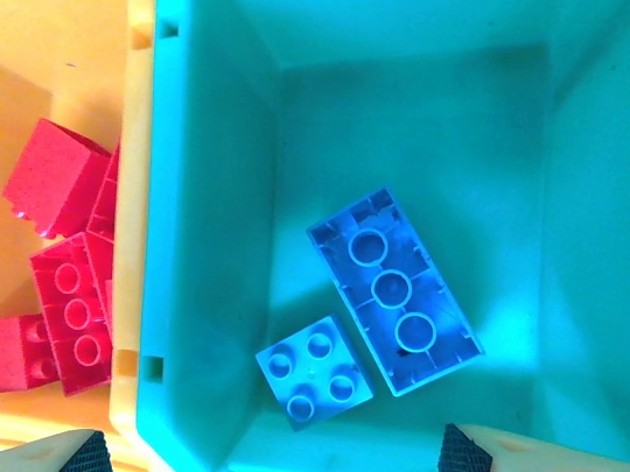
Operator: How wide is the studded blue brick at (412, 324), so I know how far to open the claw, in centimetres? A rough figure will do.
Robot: I'd estimate 3 centimetres.
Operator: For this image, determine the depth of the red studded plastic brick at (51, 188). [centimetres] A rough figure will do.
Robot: Depth: 19 centimetres.
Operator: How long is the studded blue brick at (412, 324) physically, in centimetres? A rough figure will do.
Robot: It comes to about 6 centimetres.
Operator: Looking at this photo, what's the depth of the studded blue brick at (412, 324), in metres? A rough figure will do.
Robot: Around 0.15 metres.
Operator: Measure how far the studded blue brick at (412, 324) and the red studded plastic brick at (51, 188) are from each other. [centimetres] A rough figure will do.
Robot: That's roughly 15 centimetres.
